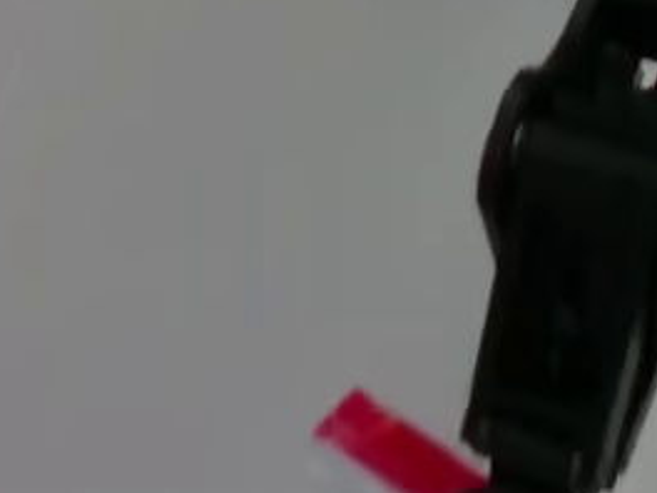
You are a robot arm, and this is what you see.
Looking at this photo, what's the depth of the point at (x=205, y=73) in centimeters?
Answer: 52.4 cm
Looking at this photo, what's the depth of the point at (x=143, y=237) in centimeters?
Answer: 49.1 cm
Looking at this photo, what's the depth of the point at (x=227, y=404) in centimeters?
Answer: 49.3 cm
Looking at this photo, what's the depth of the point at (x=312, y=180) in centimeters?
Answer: 53.8 cm
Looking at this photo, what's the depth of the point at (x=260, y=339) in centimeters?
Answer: 50.7 cm
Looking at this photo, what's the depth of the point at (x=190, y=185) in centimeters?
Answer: 50.8 cm
